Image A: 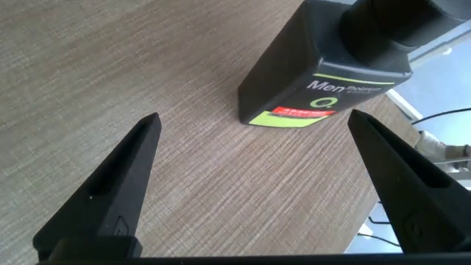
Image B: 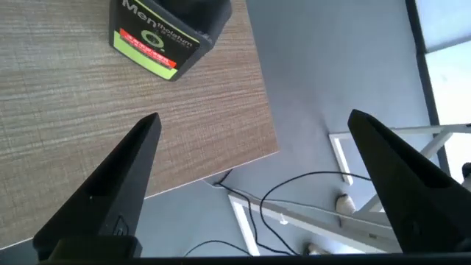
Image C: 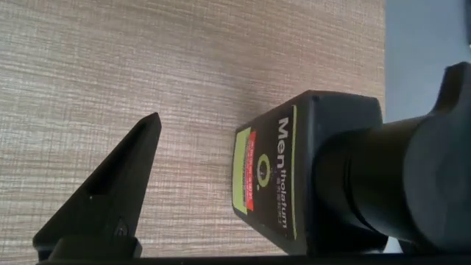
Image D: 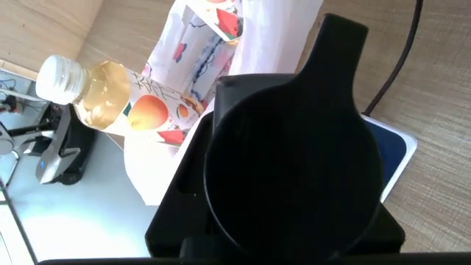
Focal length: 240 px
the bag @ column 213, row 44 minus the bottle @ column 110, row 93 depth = 13 cm
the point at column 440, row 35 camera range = 22 cm
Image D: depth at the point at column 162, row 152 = 30 cm
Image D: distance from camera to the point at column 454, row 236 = 19 cm
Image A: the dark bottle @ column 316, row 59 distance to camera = 11 cm
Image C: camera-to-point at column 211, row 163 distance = 18 cm
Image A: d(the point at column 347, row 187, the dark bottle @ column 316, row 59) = 15 cm
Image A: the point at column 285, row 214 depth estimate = 19 cm
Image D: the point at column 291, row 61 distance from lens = 27 cm
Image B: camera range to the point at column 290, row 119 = 133 cm
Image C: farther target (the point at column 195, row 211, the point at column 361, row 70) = The point at column 361, row 70
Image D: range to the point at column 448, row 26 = 22 cm
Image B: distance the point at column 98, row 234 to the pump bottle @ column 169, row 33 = 12 cm
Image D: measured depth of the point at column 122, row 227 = 133 cm
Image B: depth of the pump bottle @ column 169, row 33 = 15 cm
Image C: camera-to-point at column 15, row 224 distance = 14 cm
